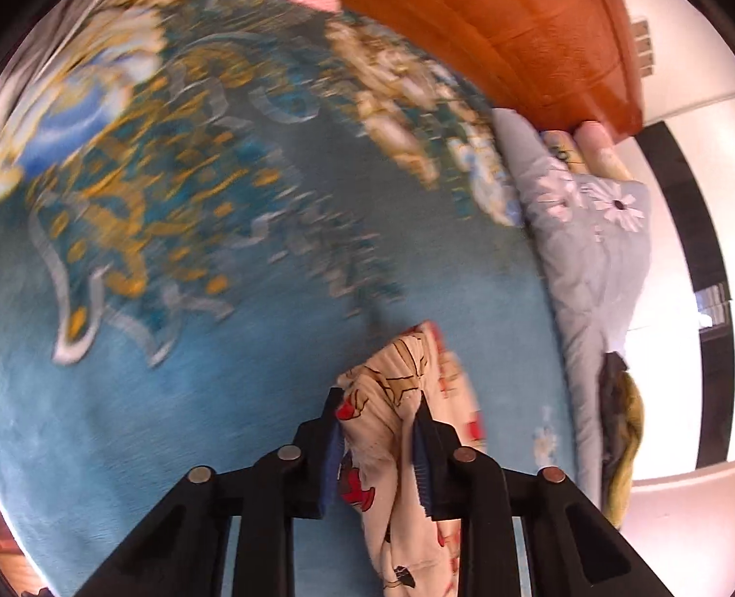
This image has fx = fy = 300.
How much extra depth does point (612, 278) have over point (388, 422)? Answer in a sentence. The range offset of point (612, 278) beyond point (388, 422) is 58.3 centimetres.
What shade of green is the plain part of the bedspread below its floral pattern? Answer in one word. Blue
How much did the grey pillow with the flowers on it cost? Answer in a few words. Can't tell from the photo.
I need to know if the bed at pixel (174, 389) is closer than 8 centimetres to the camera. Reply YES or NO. NO
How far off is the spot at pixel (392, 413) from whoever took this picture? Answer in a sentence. Relative to the camera, the spot at pixel (392, 413) sits at a depth of 11.3 centimetres.
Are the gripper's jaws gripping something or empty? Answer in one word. Gripping
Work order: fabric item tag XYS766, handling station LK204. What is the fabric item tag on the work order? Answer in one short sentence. The fabric item tag is XYS766.
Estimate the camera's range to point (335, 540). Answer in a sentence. The estimated depth of point (335, 540) from the camera is 12.9 centimetres.
